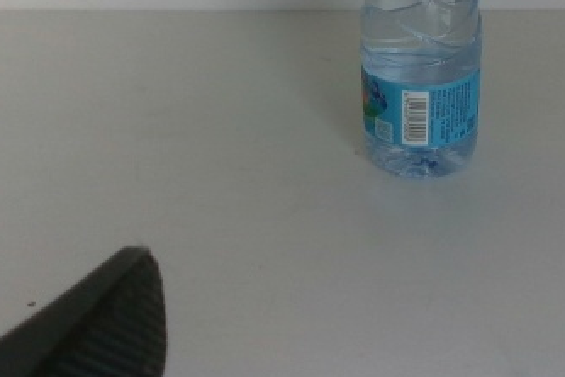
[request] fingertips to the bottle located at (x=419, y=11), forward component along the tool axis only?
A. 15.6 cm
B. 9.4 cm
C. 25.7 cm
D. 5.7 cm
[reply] C
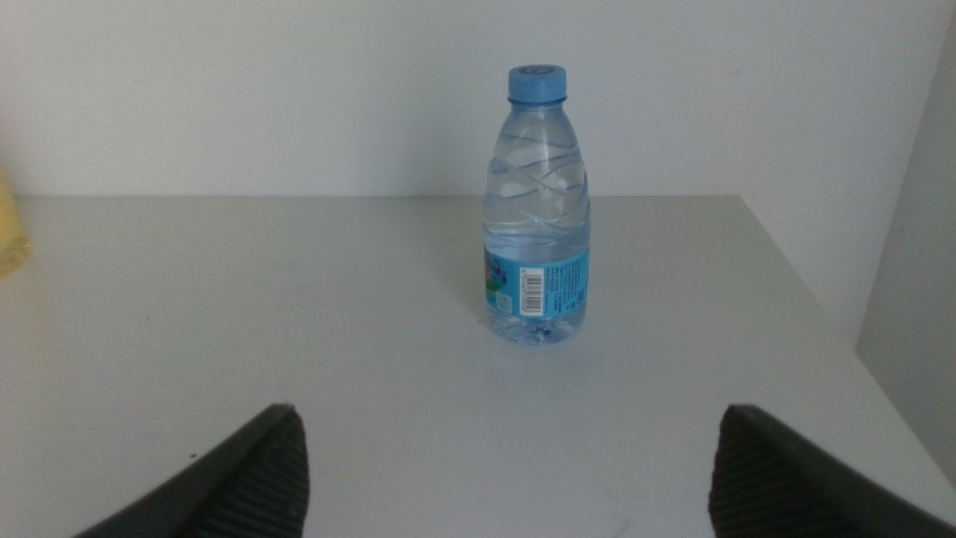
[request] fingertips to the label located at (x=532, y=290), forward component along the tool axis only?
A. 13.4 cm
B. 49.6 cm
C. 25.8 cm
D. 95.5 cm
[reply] C
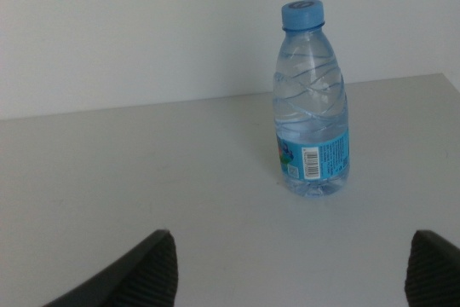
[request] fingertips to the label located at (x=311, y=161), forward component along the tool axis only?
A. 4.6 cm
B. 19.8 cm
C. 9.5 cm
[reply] B
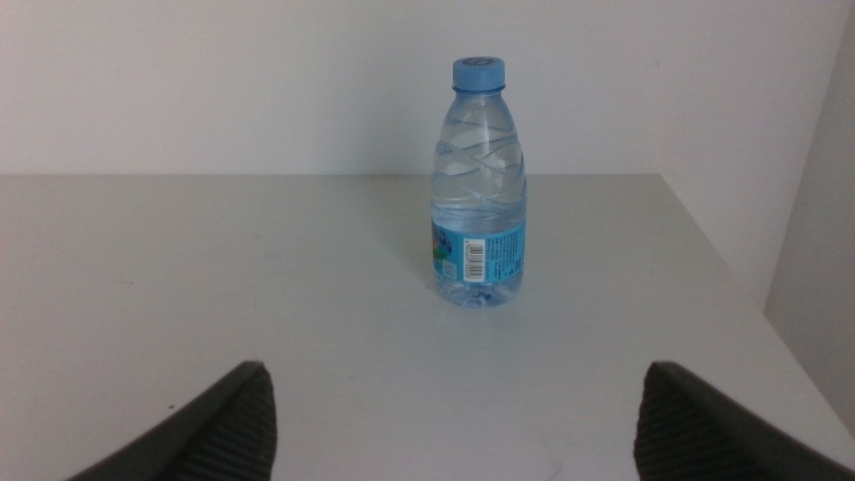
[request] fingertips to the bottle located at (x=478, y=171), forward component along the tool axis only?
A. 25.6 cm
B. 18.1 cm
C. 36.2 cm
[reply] A
